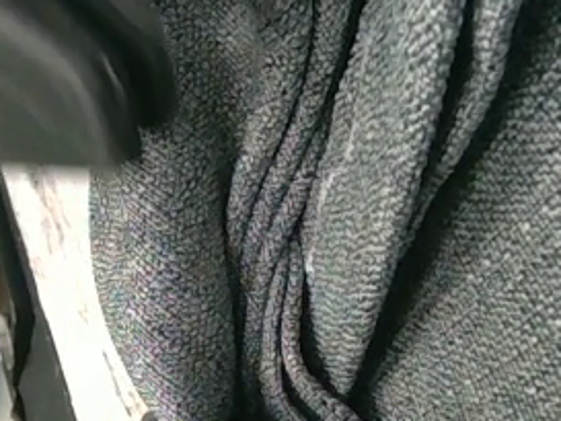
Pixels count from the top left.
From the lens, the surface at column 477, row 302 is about 4 inches away.
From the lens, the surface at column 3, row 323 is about 17 inches away.
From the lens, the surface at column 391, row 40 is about 4 inches away.
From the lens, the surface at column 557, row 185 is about 3 inches away.
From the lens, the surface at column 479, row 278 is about 4 inches away.
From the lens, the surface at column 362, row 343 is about 4 inches away.
